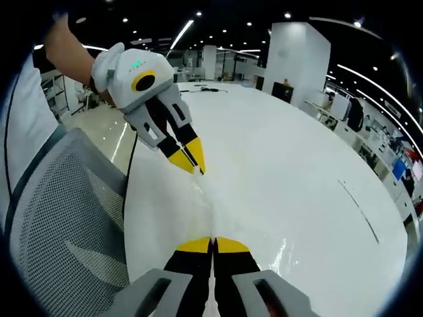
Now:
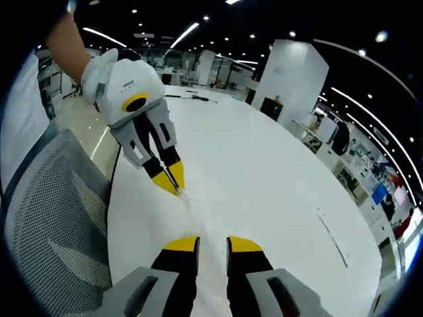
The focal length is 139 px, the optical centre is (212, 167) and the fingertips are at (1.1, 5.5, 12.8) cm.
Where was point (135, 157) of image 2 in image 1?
[150, 138]
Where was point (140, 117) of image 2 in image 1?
[152, 99]
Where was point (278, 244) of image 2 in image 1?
[307, 223]
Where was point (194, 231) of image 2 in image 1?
[217, 218]
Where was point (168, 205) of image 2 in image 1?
[188, 191]
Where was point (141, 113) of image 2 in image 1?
[152, 96]
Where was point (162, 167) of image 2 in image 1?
[178, 146]
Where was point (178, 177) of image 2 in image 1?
[197, 155]
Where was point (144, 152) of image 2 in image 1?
[158, 133]
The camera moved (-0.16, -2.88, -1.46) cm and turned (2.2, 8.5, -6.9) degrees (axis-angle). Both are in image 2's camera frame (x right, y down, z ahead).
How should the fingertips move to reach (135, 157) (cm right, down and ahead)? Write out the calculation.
Match in image 1: (150, 138)
Lens distortion: too large to triangulate
Estimated depth ≈ 15.8 cm
Right of the camera ≈ -9.7 cm
Down from the camera ≈ -1.3 cm
Offset = (right, down, depth) - fingertips = (-9.7, -1.3, 15.8) - (1.1, 5.5, 12.8) = (-10.8, -6.8, 3.0) cm
Between the fingers? no
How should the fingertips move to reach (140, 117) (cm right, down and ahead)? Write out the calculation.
Match in image 1: (152, 99)
Lens distortion: too large to triangulate
Estimated depth ≈ 15.8 cm
Right of the camera ≈ -9.5 cm
Down from the camera ≈ -6.7 cm
Offset = (right, down, depth) - fingertips = (-9.5, -6.7, 15.8) - (1.1, 5.5, 12.8) = (-10.6, -12.2, 3.0) cm
Between the fingers? no
